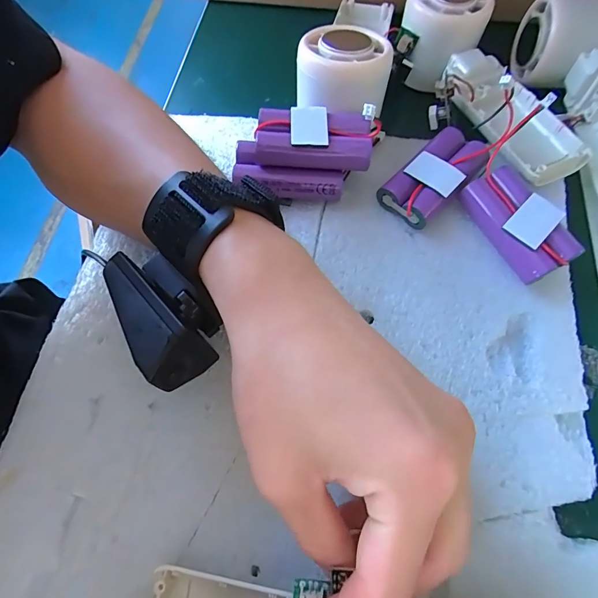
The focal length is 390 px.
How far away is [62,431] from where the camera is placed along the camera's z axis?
188 millimetres

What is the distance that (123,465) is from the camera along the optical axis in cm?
18.2

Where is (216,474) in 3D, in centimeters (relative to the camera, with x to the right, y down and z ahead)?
(-3.9, 8.2, 18.2)

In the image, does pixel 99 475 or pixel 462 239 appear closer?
pixel 99 475

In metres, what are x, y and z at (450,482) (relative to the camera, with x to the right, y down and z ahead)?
(0.041, 0.050, 0.105)

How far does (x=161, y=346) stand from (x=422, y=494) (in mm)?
111

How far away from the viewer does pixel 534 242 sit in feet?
0.668

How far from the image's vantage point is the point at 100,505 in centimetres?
17.5

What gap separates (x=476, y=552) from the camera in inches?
6.64

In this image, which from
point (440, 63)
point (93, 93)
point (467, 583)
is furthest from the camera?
point (440, 63)

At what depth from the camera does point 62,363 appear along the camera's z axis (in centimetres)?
20.2

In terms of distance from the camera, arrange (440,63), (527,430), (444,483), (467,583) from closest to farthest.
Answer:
(444,483) < (467,583) < (527,430) < (440,63)

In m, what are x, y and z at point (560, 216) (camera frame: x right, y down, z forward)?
(0.141, -0.045, 0.209)

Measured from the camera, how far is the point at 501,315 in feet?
0.699

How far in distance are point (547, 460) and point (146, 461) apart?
0.189 meters

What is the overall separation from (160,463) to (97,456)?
3.1 cm

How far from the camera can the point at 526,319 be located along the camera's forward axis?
8.36 inches

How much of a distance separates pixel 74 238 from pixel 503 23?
1.096 metres

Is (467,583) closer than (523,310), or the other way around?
(467,583)

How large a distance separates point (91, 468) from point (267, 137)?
0.631 ft

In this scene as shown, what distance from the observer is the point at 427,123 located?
0.837ft

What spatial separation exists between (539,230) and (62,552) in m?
0.275

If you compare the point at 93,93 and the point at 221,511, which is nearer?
the point at 221,511
